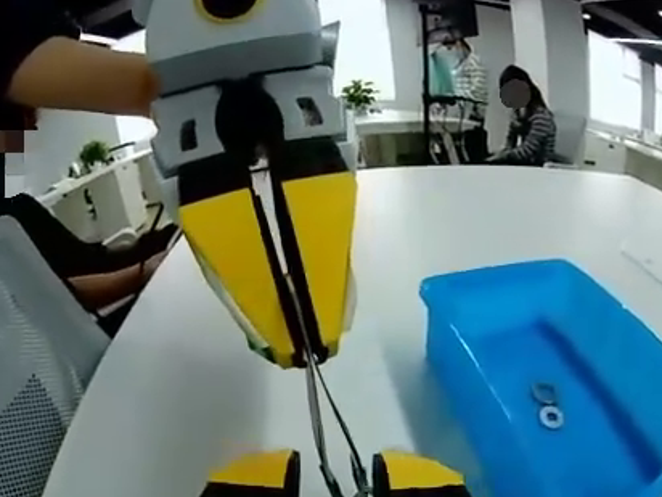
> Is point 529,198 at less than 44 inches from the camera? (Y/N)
Y
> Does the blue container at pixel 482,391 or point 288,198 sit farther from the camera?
the blue container at pixel 482,391
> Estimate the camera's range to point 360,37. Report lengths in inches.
147.8 inches
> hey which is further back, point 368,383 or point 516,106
point 516,106
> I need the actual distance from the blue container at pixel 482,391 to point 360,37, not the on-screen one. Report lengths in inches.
180.6 inches
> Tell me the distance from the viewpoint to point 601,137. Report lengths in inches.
89.1 inches
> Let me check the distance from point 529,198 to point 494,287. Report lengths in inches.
15.1 inches
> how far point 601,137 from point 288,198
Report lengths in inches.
136.3 inches
